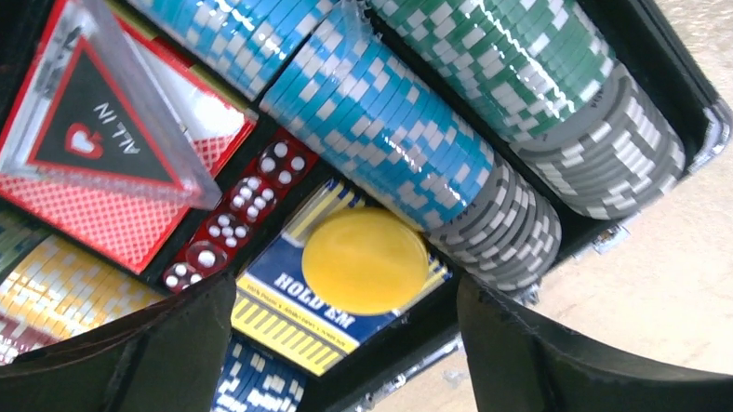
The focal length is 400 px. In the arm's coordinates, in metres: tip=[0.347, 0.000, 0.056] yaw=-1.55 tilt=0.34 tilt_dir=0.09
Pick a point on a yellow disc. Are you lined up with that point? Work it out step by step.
Yellow disc: pixel (366, 259)
Spot straight below the gripper: (347, 267)
Error right in the image: about 0.007 m
Error up in the image: about 0.004 m
Image right, in the arm's axes = (cos(yaw), sin(yaw)) = (cos(-1.55), sin(-1.55)) = (0.021, -1.000)
Image up, in the arm's axes = (-sin(yaw), cos(yaw)) = (1.000, 0.021)
Move = error right * image right + error up * image up = 0.007 * (0.021, -1.000) + 0.004 * (1.000, 0.021) = (0.004, -0.007) m
New position = tip + move = (0.347, 0.000) + (0.004, -0.007) = (0.351, -0.007) m
Distance to move = sqrt(0.004^2 + (-0.007)^2) = 0.008 m
Lined up (within 0.02 m)? 0.008 < 0.02, so yes
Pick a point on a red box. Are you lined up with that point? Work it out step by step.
Red box: pixel (108, 215)
Spot straight below the gripper: (347, 267)
Error right in the image: about -0.093 m
Error up in the image: about 0.017 m
Image right, in the arm's axes = (cos(yaw), sin(yaw)) = (cos(-1.55), sin(-1.55)) = (0.021, -1.000)
Image up, in the arm's axes = (-sin(yaw), cos(yaw)) = (1.000, 0.021)
Move = error right * image right + error up * image up = -0.093 * (0.021, -1.000) + 0.017 * (1.000, 0.021) = (0.015, 0.093) m
New position = tip + move = (0.347, 0.000) + (0.015, 0.093) = (0.362, 0.093) m
Distance to move = sqrt(0.015^2 + 0.093^2) = 0.094 m
Lined up (within 0.02 m)? 0.094 >= 0.02, so no
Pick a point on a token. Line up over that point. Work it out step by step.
Token: pixel (93, 126)
Spot straight below the gripper: (347, 267)
Error right in the image: about -0.079 m
Error up in the image: about 0.056 m
Image right, in the arm's axes = (cos(yaw), sin(yaw)) = (cos(-1.55), sin(-1.55)) = (0.021, -1.000)
Image up, in the arm's axes = (-sin(yaw), cos(yaw)) = (1.000, 0.021)
Move = error right * image right + error up * image up = -0.079 * (0.021, -1.000) + 0.056 * (1.000, 0.021) = (0.054, 0.080) m
New position = tip + move = (0.347, 0.000) + (0.054, 0.080) = (0.401, 0.080) m
Distance to move = sqrt(0.054^2 + 0.080^2) = 0.097 m
Lined up to begin with (within 0.02 m)? 0.097 >= 0.02, so no
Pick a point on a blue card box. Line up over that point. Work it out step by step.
Blue card box: pixel (287, 316)
Spot straight below the gripper: (347, 267)
Error right in the image: about -0.028 m
Error up in the image: about -0.034 m
Image right, in the arm's axes = (cos(yaw), sin(yaw)) = (cos(-1.55), sin(-1.55)) = (0.021, -1.000)
Image up, in the arm's axes = (-sin(yaw), cos(yaw)) = (1.000, 0.021)
Move = error right * image right + error up * image up = -0.028 * (0.021, -1.000) + (-0.034) * (1.000, 0.021) = (-0.035, 0.027) m
New position = tip + move = (0.347, 0.000) + (-0.035, 0.027) = (0.312, 0.027) m
Distance to move = sqrt((-0.035)^2 + 0.027^2) = 0.044 m
Lined up to begin with (within 0.02 m)? 0.044 >= 0.02, so no
